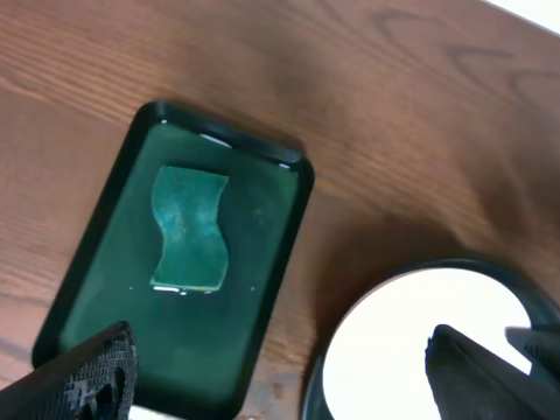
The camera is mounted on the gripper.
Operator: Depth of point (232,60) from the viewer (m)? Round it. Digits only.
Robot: 0.44
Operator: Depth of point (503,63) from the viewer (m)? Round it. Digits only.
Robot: 0.51
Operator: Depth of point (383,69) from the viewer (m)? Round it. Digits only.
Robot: 0.47
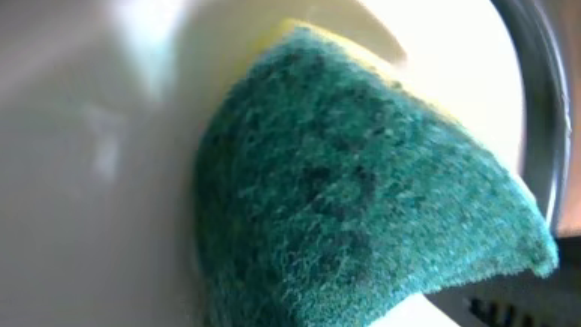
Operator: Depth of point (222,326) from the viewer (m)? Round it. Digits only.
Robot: 0.09
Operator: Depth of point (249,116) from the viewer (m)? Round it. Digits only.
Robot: 0.10
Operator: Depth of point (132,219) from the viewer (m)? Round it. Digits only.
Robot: 0.10
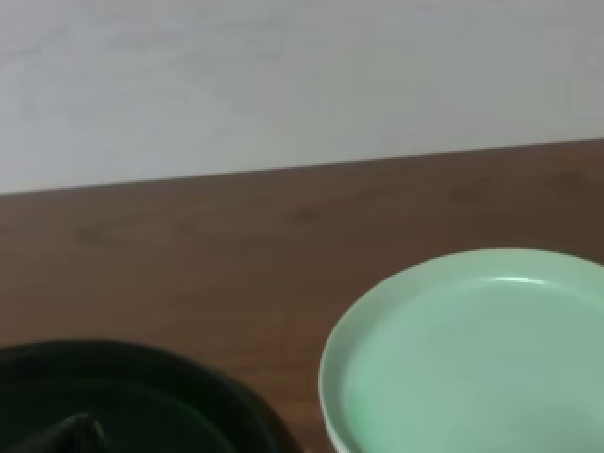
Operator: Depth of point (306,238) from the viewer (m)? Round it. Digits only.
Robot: 0.51
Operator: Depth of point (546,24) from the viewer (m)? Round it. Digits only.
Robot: 0.53
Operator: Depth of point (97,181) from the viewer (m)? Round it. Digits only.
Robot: 0.70
